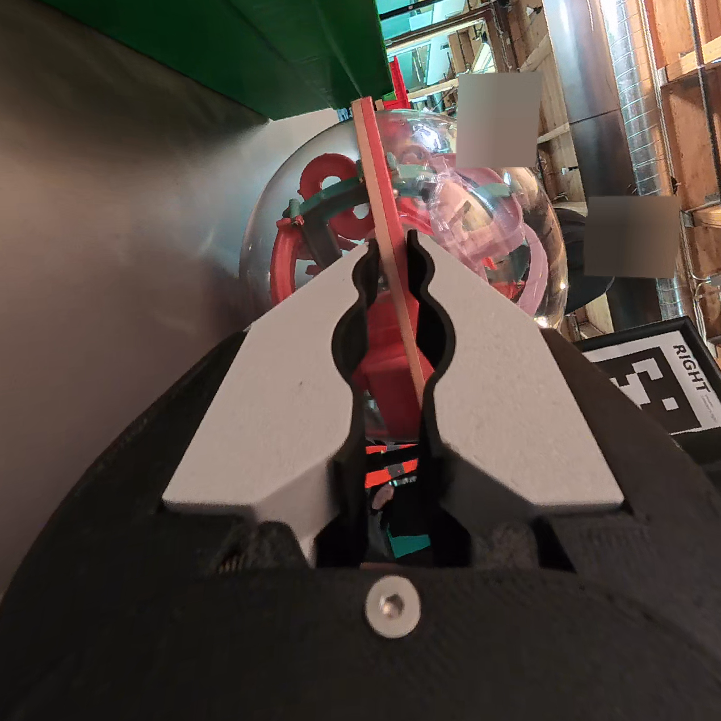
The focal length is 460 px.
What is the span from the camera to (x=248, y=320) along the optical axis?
23.3 centimetres

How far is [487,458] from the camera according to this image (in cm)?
7.0

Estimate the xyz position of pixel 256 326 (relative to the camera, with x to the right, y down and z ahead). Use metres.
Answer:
(-0.021, -0.009, 0.098)

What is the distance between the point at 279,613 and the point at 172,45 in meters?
0.211

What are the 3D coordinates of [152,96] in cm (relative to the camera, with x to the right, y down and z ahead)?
(-8.9, -11.6, 18.8)

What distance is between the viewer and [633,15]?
9.810ft

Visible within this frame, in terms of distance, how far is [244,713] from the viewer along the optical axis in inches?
1.92

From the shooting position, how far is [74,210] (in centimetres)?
13.6

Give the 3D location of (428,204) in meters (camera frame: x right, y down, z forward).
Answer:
(0.026, -0.060, 0.163)

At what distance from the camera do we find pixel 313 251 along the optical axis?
165mm

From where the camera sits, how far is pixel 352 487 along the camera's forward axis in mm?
79

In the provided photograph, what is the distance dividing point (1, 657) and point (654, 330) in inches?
37.88

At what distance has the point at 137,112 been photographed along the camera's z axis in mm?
175

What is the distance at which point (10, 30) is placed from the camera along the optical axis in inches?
4.88
